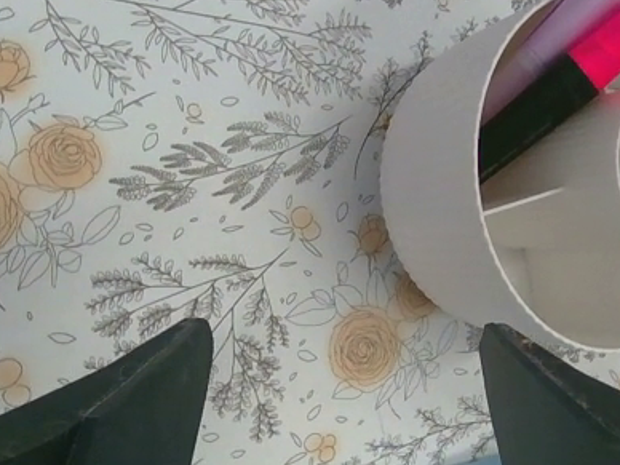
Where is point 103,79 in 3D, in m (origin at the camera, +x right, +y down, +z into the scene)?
(-0.084, -0.062, 0.264)

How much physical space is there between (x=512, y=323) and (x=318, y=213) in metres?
0.104

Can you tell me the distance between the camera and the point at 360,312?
0.306 m

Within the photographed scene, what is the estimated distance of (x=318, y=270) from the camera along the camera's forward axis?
298 millimetres

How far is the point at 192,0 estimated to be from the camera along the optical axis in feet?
0.914

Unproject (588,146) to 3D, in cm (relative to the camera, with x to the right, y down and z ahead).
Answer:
(10.2, -3.2, 22.5)

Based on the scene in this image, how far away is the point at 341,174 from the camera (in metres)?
0.304

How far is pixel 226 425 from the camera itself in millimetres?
280

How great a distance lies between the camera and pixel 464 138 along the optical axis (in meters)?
0.223

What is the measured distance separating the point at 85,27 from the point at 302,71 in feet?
0.310

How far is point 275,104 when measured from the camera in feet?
0.957

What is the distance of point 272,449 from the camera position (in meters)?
0.287

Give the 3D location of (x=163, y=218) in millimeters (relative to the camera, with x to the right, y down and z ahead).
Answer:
(-62, -6, 272)

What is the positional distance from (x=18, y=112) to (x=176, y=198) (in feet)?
0.224

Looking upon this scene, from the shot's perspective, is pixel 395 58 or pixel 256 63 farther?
pixel 395 58

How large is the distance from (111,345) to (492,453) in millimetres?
211

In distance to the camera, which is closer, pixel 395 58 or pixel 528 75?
pixel 528 75

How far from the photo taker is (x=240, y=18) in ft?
0.939

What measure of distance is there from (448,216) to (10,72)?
6.99 inches

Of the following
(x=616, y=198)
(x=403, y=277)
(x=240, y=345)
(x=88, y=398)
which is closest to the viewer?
(x=88, y=398)

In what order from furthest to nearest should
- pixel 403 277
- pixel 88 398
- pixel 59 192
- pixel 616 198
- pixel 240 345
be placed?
pixel 403 277
pixel 240 345
pixel 59 192
pixel 616 198
pixel 88 398

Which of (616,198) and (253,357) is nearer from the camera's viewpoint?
(616,198)

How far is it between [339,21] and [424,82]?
62 mm
